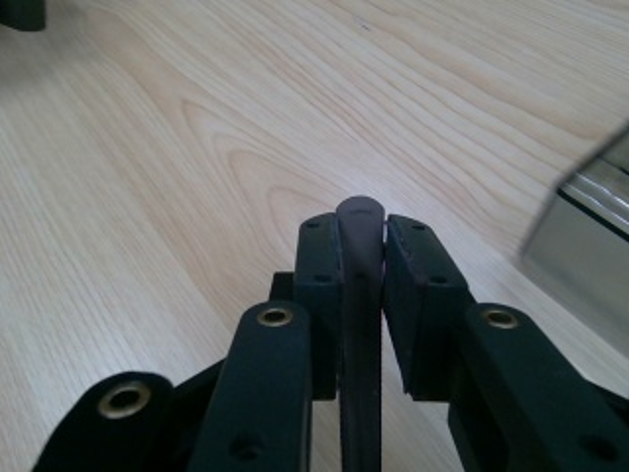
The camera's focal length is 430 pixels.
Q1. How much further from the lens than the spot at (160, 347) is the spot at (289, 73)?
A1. Depth difference is 7.7 cm.

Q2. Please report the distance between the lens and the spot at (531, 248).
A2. About 14.6 cm from the camera.

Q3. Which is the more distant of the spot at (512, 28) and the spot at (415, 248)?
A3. My answer is the spot at (512, 28).

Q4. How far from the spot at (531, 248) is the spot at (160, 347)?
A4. Best guess: 13.0 cm.

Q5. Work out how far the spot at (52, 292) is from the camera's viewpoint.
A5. Looks like 15.7 cm.

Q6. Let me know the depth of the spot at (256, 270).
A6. I'd estimate 15.5 cm.

